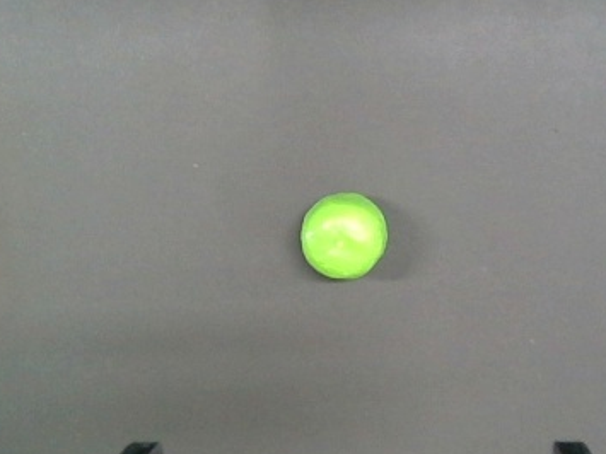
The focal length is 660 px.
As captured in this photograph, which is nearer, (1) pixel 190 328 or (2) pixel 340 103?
(2) pixel 340 103

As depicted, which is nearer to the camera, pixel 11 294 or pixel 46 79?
pixel 46 79

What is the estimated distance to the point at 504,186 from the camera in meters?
0.609

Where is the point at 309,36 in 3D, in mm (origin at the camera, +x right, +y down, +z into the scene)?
(8, -175, 613)

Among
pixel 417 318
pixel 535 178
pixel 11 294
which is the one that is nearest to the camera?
pixel 535 178

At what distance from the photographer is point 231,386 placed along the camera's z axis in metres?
0.682

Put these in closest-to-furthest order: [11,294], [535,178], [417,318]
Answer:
1. [535,178]
2. [417,318]
3. [11,294]

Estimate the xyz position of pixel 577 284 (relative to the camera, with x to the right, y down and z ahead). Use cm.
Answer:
(26.7, 5.6, 61.4)

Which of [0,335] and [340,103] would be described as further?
[0,335]

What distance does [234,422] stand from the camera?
68.8 cm

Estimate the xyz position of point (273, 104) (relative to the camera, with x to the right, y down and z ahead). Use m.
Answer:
(-0.025, -0.114, 0.629)

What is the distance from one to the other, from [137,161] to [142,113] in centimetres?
4.6

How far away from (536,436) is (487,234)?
216 millimetres

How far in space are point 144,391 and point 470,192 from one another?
38.6 cm

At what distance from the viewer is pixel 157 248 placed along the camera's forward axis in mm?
668

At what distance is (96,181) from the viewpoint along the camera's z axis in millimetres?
666

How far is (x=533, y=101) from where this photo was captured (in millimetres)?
592

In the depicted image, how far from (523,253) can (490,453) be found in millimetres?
211

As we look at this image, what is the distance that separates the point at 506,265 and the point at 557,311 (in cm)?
6.9

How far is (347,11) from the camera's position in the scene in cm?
60.5

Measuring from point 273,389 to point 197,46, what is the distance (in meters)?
0.342

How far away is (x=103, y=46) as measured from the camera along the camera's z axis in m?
0.643

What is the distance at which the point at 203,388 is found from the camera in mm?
686
